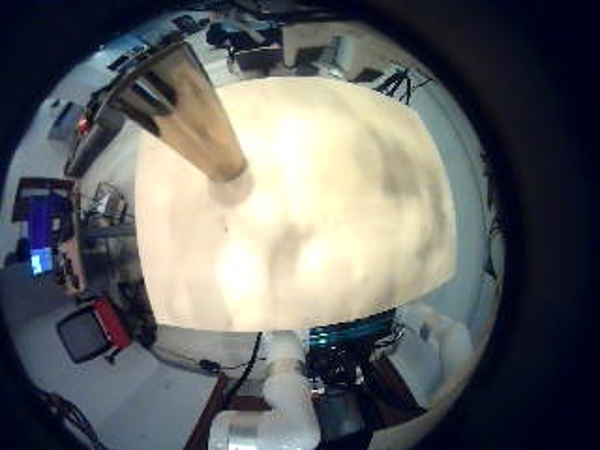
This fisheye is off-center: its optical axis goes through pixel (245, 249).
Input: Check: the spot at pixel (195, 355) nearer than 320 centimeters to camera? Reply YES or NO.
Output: YES.
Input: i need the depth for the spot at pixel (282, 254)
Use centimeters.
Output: 30.9 centimeters.
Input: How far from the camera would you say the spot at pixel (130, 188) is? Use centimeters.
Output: 129.4 centimeters.
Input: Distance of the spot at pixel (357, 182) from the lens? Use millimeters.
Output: 262 millimeters.
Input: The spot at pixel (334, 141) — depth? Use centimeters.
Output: 25.9 centimeters.
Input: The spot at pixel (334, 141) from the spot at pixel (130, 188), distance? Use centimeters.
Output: 199.9 centimeters.
